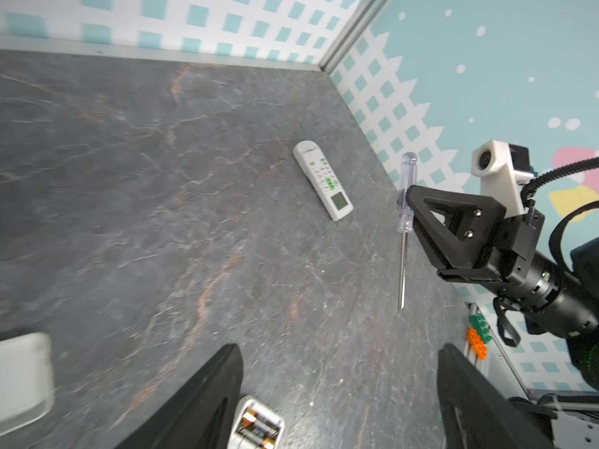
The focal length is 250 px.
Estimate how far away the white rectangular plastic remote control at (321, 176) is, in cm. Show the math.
True span ≈ 14.7 cm
Endpoints: (300, 141), (345, 215)
Apparent span = √((345 − 300)² + (215 − 141)²) = 87 px
Depth = focal length × true span / apparent span = 250 × 14.7 / 87 = 42.2 cm
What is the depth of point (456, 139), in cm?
58.0
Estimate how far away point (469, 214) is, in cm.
23.3
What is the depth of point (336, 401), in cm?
32.7
